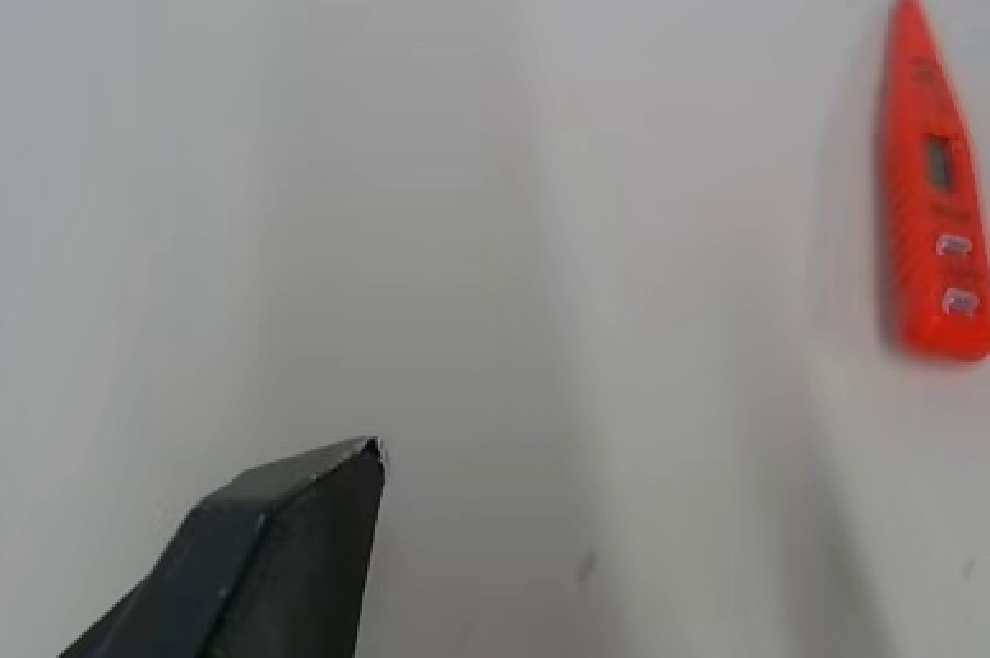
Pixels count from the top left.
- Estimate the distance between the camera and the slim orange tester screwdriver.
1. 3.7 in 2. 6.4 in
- 2
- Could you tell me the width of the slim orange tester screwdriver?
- 0.6 in
